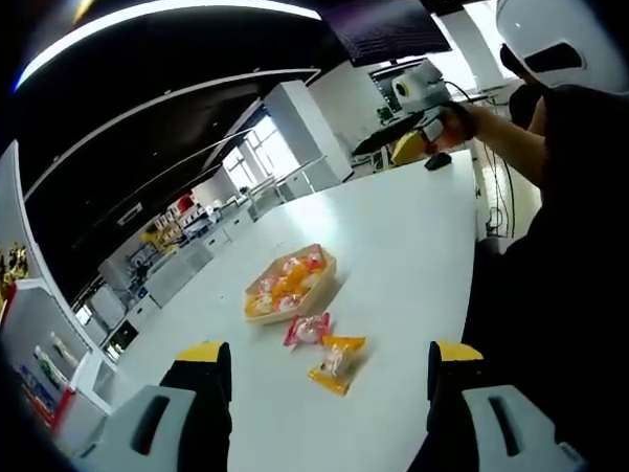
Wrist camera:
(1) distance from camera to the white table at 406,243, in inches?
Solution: 14 inches
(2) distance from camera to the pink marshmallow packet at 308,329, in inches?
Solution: 11 inches
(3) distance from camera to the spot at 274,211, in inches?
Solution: 51 inches
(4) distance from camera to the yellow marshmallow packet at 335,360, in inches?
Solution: 8 inches
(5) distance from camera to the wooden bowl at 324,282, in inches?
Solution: 14 inches
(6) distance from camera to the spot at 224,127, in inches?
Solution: 176 inches
